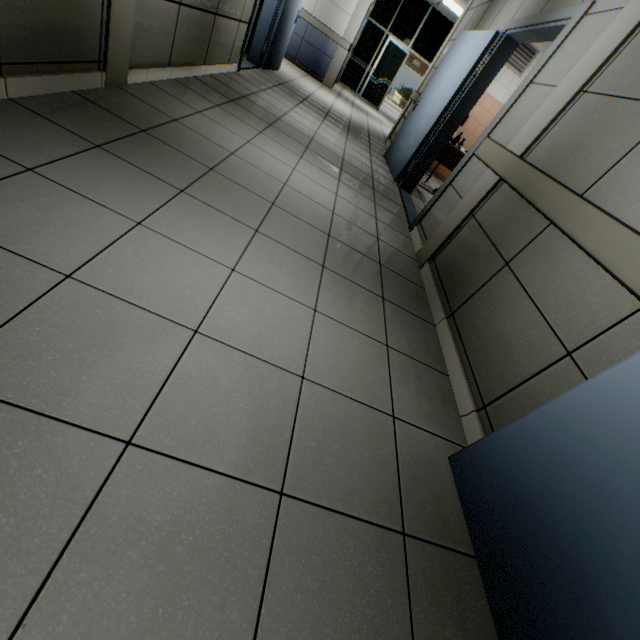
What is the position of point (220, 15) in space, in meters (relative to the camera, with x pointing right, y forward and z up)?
(-1.14, 3.67, 3.49)

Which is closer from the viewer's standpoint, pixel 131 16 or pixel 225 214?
pixel 225 214

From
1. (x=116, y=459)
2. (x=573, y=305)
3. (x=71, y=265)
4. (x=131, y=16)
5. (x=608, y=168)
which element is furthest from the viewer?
(x=131, y=16)

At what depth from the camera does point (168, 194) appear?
1887 mm

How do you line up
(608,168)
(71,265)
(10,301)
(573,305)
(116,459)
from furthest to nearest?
(608,168) > (573,305) > (71,265) > (10,301) > (116,459)

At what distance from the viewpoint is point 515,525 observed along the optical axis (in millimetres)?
1144

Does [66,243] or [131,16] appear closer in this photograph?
[66,243]

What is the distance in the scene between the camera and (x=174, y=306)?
1362mm

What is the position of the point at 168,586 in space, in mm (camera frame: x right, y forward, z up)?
(-372, 786, -654)

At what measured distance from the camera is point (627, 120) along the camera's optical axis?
5.63ft

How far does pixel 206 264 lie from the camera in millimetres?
1640

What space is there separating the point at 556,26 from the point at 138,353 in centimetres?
422

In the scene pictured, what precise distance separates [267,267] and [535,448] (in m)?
1.53

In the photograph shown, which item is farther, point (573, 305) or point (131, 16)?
point (131, 16)

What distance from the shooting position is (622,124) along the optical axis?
5.69 feet

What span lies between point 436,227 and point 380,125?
26.4ft

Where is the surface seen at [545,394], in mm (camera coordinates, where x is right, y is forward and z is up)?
(1030, 1462, -340)

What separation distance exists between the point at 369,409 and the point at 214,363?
74 centimetres

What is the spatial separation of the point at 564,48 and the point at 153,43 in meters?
3.40

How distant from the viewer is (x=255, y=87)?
4.85 metres

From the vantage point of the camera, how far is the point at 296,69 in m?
8.70

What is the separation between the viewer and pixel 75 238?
135cm

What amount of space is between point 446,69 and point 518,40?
1.31 meters
